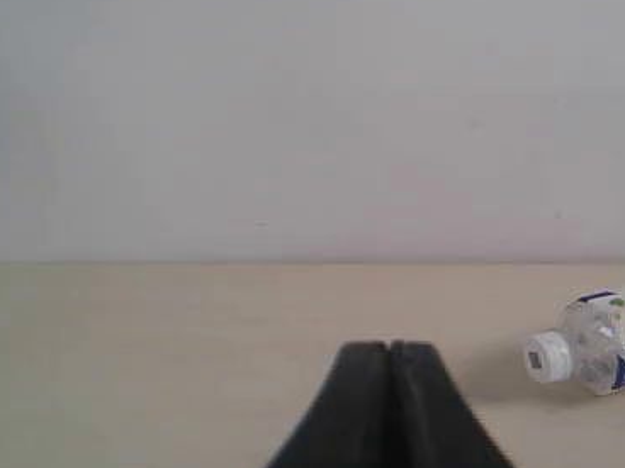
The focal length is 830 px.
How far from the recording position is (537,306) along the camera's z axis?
2.109ft

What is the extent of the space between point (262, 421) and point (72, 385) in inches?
4.95

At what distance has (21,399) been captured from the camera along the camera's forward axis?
534 millimetres

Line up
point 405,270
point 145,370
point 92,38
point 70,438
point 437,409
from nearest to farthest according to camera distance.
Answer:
point 437,409 < point 70,438 < point 145,370 < point 92,38 < point 405,270

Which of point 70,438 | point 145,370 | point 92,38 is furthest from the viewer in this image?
point 92,38

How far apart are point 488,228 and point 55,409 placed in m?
0.370

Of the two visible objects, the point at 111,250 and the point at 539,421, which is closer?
the point at 539,421

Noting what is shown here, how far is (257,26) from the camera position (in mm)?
629

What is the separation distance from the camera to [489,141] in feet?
2.207

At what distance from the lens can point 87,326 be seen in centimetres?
61.3

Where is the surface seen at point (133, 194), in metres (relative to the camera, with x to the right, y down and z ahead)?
(-0.143, -0.033, 0.689)

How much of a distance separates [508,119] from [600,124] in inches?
3.06

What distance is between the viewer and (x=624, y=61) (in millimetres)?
644

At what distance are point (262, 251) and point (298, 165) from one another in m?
0.084

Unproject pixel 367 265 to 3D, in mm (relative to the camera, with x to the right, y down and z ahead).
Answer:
(47, 27, 708)

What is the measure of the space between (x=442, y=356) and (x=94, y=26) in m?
0.349

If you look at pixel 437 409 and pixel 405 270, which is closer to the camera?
pixel 437 409

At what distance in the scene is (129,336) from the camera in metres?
0.600

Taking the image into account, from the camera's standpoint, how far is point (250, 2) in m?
0.621

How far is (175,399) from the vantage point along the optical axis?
0.532m

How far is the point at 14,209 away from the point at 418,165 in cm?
32.5

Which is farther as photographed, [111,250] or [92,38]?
[111,250]

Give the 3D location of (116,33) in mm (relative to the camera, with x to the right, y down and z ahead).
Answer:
(-145, -150, 631)
